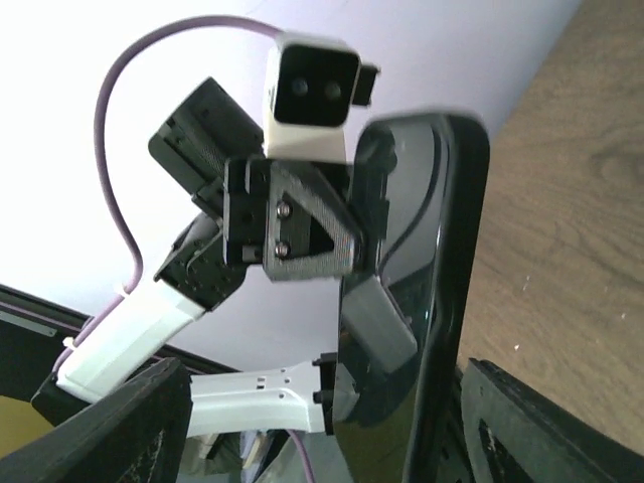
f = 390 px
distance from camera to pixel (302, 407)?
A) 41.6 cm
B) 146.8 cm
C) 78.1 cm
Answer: A
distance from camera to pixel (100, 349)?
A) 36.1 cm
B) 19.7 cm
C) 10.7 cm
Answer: A
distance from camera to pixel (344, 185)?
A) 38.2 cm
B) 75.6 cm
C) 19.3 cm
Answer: C
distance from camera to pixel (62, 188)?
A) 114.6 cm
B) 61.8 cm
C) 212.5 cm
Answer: B
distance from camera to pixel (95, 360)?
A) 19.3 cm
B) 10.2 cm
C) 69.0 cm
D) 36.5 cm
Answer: D
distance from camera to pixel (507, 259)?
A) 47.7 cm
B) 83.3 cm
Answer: A
